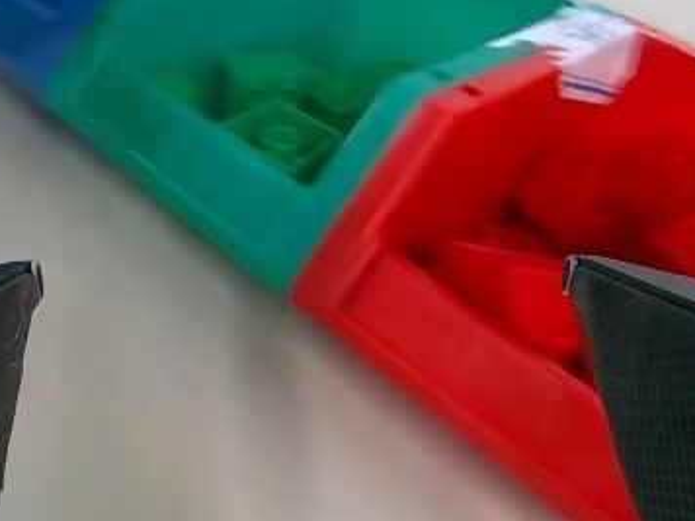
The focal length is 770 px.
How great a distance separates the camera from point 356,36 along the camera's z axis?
34.6cm

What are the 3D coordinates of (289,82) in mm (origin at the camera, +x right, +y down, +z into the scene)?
(-22, -68, 294)

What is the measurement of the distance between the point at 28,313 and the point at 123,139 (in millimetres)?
158

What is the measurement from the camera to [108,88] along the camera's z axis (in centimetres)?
24.7

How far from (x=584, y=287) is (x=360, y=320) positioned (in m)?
0.11

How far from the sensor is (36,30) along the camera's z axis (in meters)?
0.26

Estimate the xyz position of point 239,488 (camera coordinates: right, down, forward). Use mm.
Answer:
(-27, 57, 194)

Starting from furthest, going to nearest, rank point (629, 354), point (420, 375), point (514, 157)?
point (514, 157)
point (420, 375)
point (629, 354)

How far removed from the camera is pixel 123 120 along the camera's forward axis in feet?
0.80

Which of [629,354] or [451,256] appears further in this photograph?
[451,256]

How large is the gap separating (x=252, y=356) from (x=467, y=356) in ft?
0.21

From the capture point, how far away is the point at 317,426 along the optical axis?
0.698 feet

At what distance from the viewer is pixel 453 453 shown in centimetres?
21.5

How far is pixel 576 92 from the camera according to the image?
0.27 m

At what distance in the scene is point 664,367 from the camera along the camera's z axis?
3.25 inches

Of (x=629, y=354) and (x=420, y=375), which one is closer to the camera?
(x=629, y=354)

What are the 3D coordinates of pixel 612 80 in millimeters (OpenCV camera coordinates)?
(95, -65, 288)

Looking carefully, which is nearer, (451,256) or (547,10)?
(451,256)

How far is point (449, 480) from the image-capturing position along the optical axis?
0.681 ft

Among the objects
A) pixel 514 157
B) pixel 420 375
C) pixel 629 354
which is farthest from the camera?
pixel 514 157

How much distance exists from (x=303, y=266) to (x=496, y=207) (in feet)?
0.28

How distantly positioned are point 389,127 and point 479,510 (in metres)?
0.10
